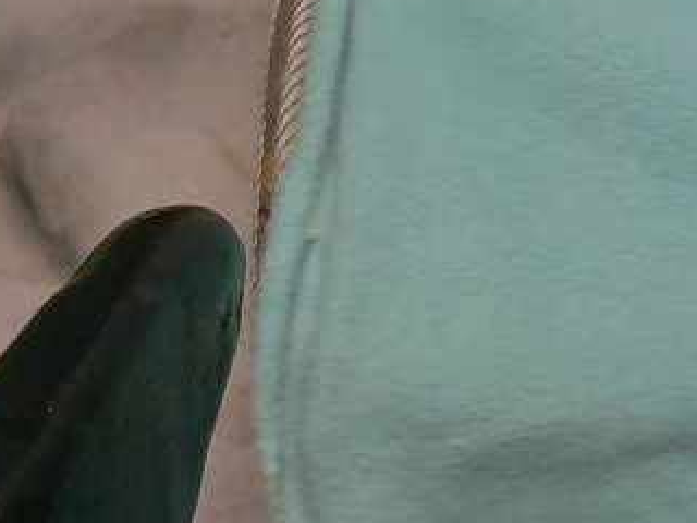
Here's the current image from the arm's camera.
real distance the blanket at <634, 234> to the point at <399, 423>: 7.4 centimeters
real distance the point at <682, 157> to the point at <310, 179>: 9.7 centimeters
real distance the point at <473, 393> to the point at <94, 443>: 13.8 centimeters
real distance the point at <621, 487> to the point at <109, 83>: 73.0 centimeters
